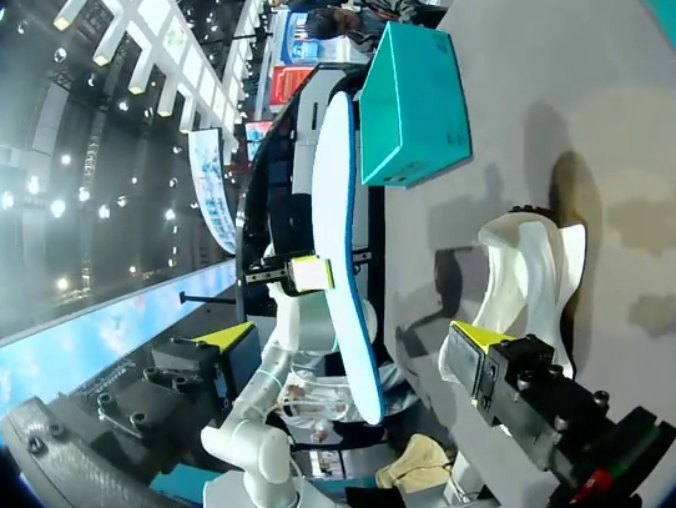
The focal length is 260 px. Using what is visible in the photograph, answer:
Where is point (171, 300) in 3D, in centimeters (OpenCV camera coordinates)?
(-422.6, 124.3, 570.0)

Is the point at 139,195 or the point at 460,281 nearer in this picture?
the point at 460,281

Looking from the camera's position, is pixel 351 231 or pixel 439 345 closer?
pixel 351 231

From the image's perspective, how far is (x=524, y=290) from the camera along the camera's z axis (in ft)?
0.751

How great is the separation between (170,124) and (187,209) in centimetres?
231.6

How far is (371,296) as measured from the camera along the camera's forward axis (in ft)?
9.188

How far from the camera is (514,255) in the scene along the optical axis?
227 mm

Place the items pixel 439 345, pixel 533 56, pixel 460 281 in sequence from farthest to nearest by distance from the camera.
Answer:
pixel 439 345 > pixel 460 281 > pixel 533 56

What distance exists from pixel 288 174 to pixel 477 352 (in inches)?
111.91

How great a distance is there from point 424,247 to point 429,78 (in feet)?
1.361

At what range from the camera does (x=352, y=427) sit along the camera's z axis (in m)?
2.986

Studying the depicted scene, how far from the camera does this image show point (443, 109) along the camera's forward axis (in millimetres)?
396

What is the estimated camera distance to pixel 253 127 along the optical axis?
19.696ft

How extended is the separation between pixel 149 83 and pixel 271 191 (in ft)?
17.206

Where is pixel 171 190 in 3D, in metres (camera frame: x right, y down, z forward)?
(-4.223, -1.499, 5.579)

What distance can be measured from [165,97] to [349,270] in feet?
24.126

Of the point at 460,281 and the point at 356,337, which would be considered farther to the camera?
the point at 460,281

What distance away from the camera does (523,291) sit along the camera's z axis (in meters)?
0.230

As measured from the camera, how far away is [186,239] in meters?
6.246

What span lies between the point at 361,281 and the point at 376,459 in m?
2.873

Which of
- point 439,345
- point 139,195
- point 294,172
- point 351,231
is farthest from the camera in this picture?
point 139,195

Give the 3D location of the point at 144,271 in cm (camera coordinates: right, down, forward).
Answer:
(-448.9, 50.1, 491.8)

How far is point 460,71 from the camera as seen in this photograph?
0.386 meters
